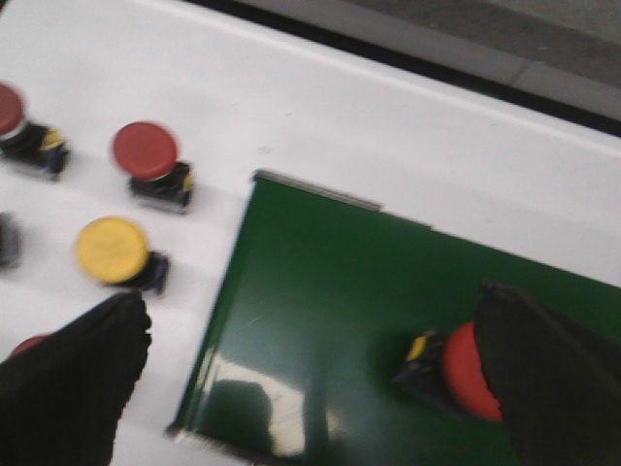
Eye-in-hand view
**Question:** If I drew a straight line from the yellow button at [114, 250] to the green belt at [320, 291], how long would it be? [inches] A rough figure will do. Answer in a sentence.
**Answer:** From the yellow button at [114, 250] to the green belt at [320, 291] it is 4 inches.

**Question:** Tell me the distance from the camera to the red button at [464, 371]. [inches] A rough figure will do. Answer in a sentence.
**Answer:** The red button at [464, 371] is at a depth of 8 inches.

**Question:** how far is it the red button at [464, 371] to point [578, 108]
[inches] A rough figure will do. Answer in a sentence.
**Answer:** The distance of the red button at [464, 371] from point [578, 108] is about 12 inches.

